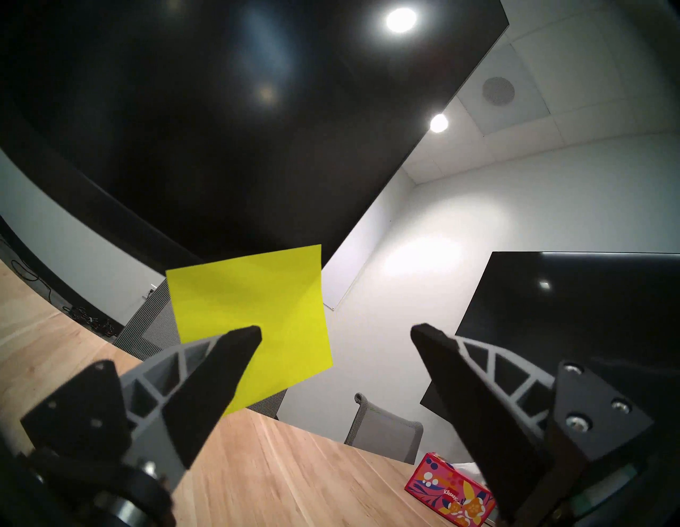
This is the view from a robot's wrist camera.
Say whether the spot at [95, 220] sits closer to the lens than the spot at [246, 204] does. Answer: yep
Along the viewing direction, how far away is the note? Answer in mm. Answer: 125 mm
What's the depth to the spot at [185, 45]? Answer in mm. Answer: 76 mm
